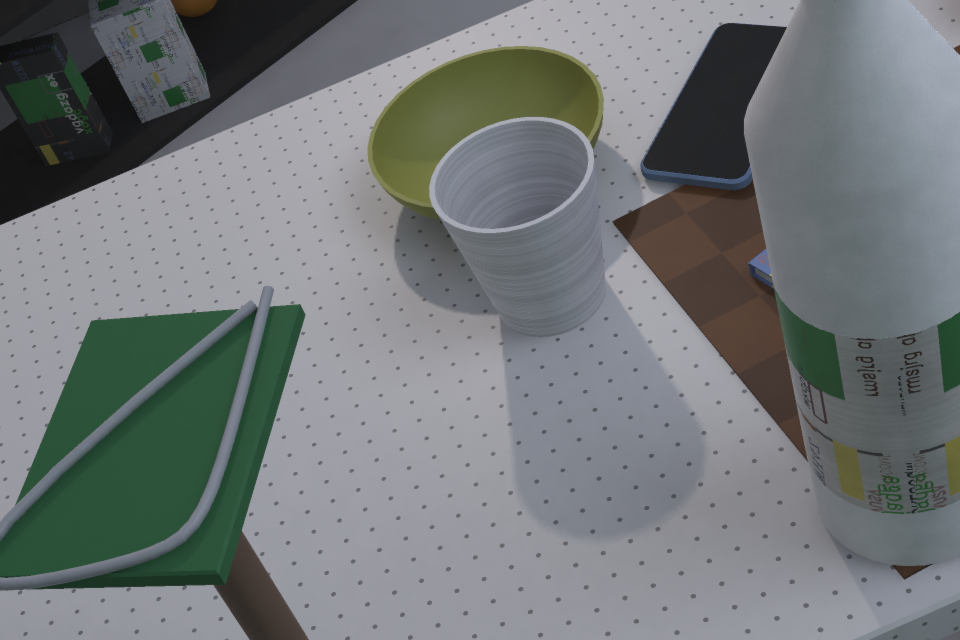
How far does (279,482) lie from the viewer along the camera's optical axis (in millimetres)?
878

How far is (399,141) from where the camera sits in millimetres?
1016

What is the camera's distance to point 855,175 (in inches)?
22.69

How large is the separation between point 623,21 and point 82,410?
0.583 metres

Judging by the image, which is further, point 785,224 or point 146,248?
point 146,248

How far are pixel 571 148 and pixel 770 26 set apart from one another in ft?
0.706

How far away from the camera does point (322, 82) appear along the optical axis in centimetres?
218.9

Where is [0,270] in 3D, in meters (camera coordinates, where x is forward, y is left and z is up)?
(1.072, 0.315, 0.033)

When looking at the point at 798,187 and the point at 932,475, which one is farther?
the point at 932,475

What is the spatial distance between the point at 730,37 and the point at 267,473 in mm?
401

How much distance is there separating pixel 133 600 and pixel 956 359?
0.440 metres

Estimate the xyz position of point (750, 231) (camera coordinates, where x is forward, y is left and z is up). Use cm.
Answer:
(91.2, -15.1, 4.9)

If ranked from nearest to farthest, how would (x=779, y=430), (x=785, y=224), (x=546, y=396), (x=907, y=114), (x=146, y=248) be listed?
(x=907, y=114) → (x=785, y=224) → (x=779, y=430) → (x=546, y=396) → (x=146, y=248)

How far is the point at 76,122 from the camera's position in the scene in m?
2.153

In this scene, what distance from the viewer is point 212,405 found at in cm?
58.5

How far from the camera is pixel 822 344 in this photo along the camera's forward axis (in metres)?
0.649

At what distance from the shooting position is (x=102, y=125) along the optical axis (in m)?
2.186

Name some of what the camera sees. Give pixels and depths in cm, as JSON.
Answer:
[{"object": "phone", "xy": [714, 112], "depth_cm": 97.7}]
